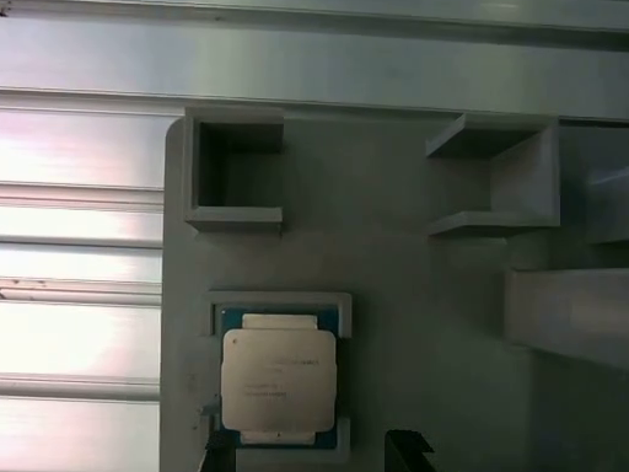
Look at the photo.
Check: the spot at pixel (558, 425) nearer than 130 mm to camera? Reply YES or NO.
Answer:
NO.
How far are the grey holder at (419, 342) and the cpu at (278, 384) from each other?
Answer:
61 mm.
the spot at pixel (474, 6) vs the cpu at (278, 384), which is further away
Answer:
The spot at pixel (474, 6).
